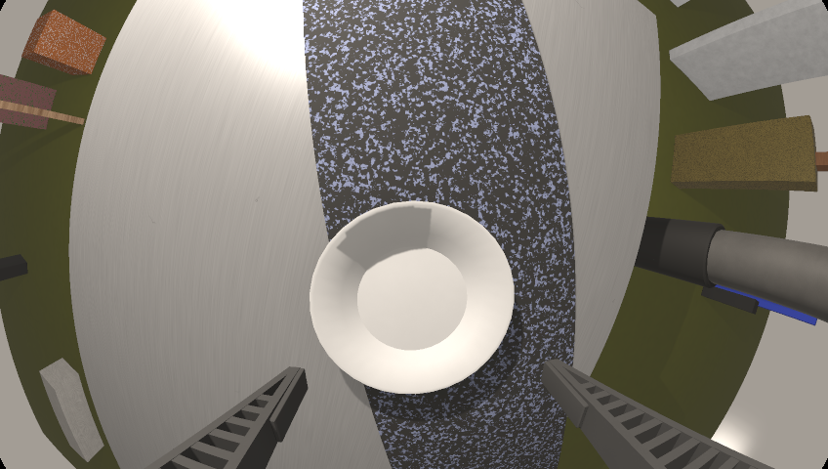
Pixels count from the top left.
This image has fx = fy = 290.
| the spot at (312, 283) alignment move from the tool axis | 8 cm to the left, 2 cm up |
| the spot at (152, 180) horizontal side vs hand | left |
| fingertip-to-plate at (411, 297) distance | 11 cm |
